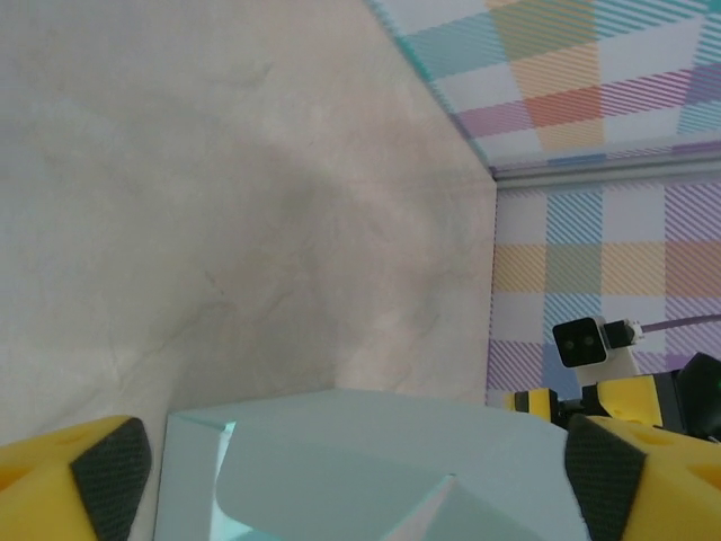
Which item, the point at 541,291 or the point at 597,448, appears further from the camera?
the point at 541,291

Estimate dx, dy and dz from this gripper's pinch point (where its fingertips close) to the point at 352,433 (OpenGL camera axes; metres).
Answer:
(-0.002, -0.031, -0.088)

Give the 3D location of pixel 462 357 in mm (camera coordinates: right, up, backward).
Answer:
(150, -119, -611)

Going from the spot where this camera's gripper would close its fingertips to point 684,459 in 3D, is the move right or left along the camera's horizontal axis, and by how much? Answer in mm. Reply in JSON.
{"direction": "right", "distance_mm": 52}

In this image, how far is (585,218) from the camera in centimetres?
75.5

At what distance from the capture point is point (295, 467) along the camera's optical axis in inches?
6.16

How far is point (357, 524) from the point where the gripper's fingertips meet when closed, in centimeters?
5.7

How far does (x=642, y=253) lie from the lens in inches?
27.68

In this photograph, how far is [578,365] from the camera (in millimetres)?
390

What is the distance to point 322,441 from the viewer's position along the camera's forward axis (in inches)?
6.53

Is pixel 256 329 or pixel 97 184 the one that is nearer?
pixel 97 184

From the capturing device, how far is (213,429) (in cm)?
19.8

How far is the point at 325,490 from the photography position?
0.144 m

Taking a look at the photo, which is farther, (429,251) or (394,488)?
(429,251)

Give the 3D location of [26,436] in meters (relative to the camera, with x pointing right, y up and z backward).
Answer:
(-0.122, -0.061, -0.162)

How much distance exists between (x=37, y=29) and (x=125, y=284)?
0.103 meters

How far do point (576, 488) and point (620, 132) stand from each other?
68.5cm

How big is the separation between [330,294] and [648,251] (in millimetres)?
611

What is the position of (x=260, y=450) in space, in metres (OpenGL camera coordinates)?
(-0.036, -0.068, -0.168)

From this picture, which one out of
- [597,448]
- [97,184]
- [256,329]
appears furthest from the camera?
[256,329]

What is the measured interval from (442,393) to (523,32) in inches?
16.12

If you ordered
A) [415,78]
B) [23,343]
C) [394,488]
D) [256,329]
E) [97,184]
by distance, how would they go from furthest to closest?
[415,78] > [256,329] > [97,184] > [23,343] > [394,488]

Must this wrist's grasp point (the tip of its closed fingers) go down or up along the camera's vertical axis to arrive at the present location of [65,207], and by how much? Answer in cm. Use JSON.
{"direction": "up", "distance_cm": 6.1}

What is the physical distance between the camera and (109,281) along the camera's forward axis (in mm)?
189

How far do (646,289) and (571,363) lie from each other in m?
0.404

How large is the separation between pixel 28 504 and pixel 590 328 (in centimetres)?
41.2

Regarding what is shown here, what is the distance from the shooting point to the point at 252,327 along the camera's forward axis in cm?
26.4
